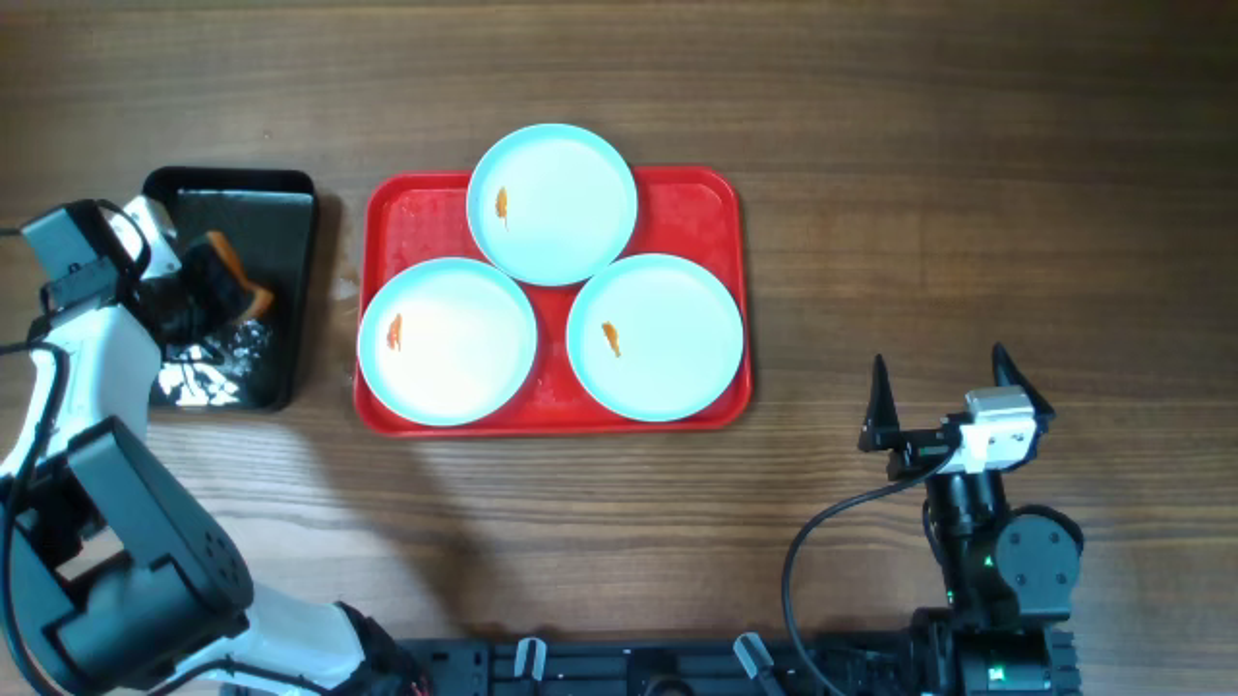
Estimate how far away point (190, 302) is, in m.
0.748
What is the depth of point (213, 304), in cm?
78.5
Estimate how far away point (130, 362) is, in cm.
57.5
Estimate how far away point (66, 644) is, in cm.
43.9
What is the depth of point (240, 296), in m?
0.787
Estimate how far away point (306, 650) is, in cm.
59.8
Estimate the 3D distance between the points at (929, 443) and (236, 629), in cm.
50.0
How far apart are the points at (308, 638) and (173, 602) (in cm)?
17.8
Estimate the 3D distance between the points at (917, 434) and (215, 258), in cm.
61.3
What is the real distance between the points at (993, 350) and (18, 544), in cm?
69.1
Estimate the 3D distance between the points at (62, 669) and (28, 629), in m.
0.026
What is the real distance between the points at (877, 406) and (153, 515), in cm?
51.4
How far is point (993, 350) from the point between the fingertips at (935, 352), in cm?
4.8
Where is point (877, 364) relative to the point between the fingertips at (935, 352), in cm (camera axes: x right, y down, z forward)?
-5.2, 1.0, -1.0
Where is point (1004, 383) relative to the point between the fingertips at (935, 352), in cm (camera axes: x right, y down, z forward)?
5.7, 2.6, -0.5
